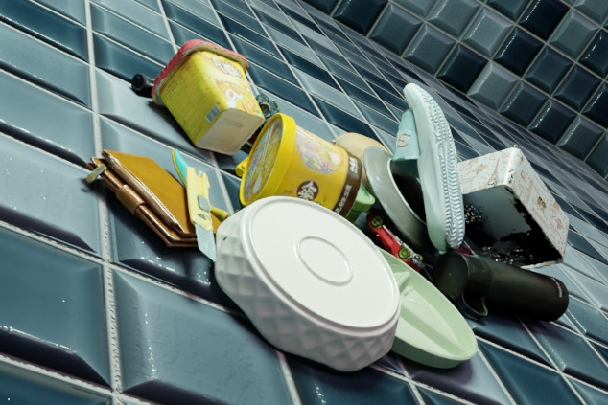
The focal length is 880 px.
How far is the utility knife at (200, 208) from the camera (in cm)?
87.0
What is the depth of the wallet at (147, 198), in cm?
87.5
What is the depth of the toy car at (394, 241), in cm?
118.1
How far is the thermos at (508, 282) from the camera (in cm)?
122.9
